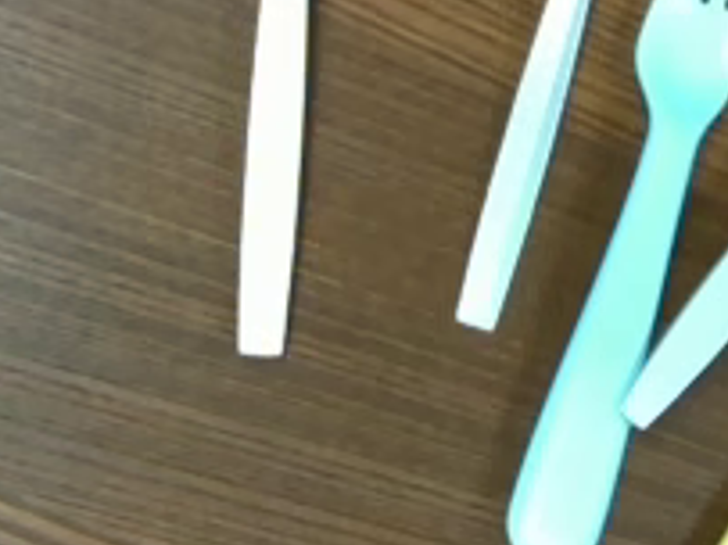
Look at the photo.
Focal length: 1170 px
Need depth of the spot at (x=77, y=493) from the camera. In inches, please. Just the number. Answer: 9.6
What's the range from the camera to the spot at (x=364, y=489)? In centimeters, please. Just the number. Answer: 25.2
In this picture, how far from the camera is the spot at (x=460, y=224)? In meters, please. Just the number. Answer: 0.261
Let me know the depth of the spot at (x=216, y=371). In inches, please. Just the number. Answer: 9.8
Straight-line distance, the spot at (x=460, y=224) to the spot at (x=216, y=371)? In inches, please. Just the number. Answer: 2.5
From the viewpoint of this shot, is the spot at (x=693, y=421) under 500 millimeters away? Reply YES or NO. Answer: YES
